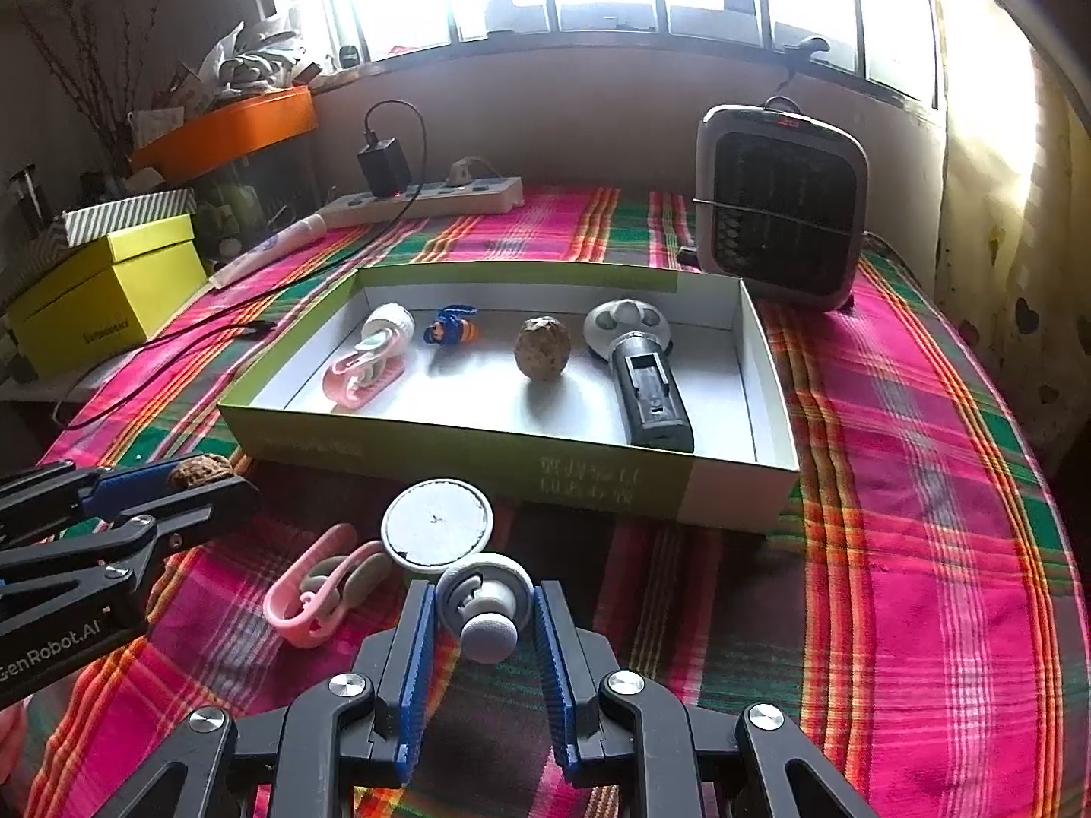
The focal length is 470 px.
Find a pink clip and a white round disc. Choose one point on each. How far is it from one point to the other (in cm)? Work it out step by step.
Pink clip: pixel (323, 594), depth ≈ 14.5 cm
White round disc: pixel (437, 522), depth ≈ 14.0 cm
Offset in the image plane ≈ 4.6 cm
Depth offset = 14.5 - 14.0 = 0.5 cm
Straight-line distance = √(offset in the image plane² + depth offset²) = √(4.6² + 0.5²) = 4.6 cm
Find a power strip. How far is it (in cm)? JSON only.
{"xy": [428, 198], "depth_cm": 44.8}
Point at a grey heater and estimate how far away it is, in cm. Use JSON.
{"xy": [779, 203], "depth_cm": 20.6}
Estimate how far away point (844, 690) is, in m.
0.106
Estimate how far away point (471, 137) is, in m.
0.517
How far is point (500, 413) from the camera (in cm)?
21.4
